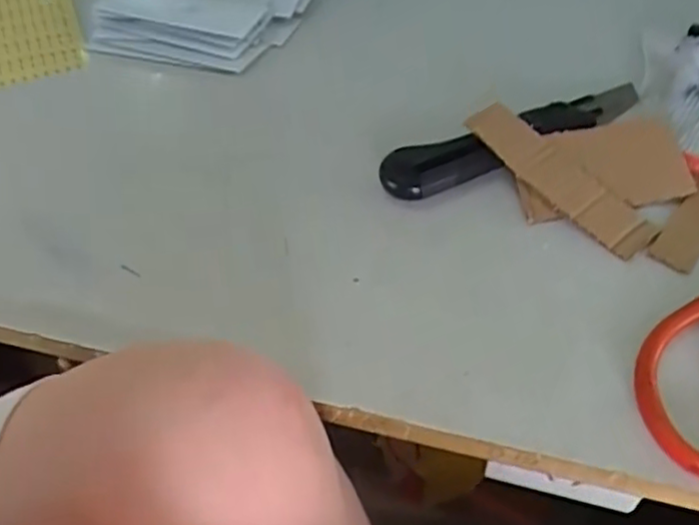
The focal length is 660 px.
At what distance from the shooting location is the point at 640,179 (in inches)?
14.62

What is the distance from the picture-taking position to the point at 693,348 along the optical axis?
302 mm

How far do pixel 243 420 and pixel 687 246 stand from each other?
9.83 inches

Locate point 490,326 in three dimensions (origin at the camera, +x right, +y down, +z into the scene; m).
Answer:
(0.071, 0.032, 0.336)

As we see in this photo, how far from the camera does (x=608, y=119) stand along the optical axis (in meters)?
0.415

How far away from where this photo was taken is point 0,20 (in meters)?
0.550

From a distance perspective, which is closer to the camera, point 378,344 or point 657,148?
point 378,344

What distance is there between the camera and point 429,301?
352 mm

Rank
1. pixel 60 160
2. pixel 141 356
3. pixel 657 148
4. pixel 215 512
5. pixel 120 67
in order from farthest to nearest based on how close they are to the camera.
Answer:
pixel 60 160 → pixel 120 67 → pixel 657 148 → pixel 141 356 → pixel 215 512

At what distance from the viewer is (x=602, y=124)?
0.403m

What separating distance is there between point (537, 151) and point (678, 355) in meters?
0.138

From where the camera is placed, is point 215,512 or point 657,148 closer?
point 215,512

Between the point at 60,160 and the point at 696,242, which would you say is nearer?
the point at 696,242

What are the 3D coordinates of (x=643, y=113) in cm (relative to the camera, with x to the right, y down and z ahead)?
(18.2, -9.2, 41.1)

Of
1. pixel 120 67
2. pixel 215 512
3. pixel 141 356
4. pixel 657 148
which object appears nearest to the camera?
pixel 215 512

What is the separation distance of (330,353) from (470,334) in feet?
0.236

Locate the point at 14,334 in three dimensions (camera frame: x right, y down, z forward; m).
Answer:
(-0.174, 0.037, 0.345)

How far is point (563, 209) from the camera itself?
1.198ft

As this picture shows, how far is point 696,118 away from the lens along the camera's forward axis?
393 mm

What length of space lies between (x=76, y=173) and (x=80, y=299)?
0.294 meters

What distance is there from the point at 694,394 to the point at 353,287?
0.167 metres

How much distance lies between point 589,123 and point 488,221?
9.8cm

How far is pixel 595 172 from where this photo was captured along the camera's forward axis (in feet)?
1.228
